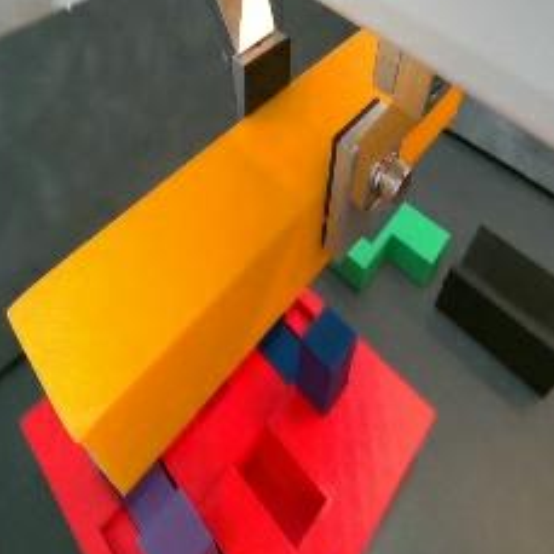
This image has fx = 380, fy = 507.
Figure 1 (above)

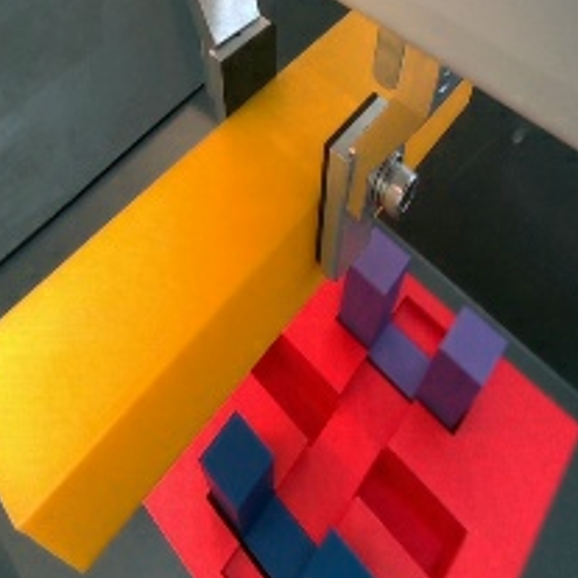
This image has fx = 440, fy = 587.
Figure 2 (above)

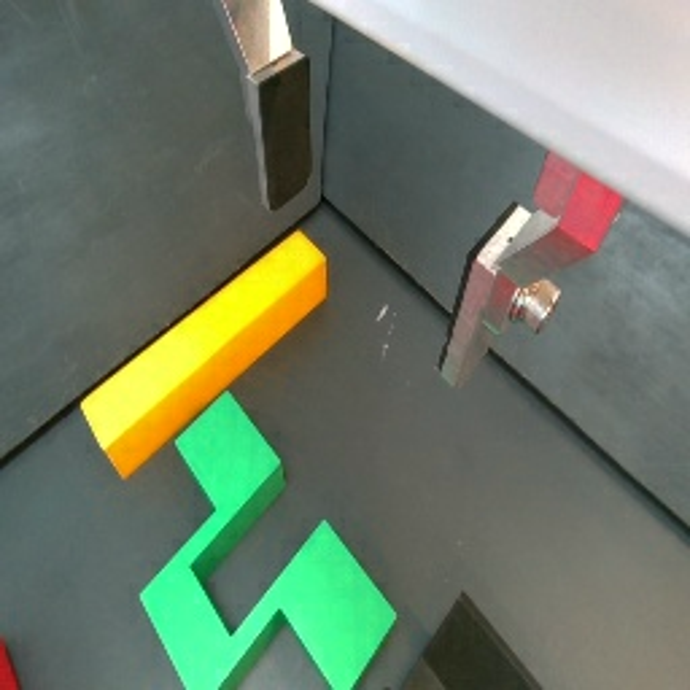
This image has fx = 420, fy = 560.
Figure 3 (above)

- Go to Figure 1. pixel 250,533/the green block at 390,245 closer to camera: Pixel 250,533
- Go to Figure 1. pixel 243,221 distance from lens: 0.131 meters
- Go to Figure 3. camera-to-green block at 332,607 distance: 0.239 meters
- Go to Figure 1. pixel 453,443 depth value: 0.343 meters
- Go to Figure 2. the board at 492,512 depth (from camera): 0.283 meters
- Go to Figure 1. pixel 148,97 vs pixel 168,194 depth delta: 0.305 meters
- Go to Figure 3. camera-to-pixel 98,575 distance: 0.274 meters
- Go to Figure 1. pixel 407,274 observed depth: 0.438 meters
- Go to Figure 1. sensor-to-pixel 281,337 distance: 0.341 meters
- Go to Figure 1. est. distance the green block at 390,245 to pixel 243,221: 0.338 meters
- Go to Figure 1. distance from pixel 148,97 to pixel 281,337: 0.271 meters
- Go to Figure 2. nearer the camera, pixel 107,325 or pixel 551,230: Pixel 107,325
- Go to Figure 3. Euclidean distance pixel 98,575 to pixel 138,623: 0.039 meters
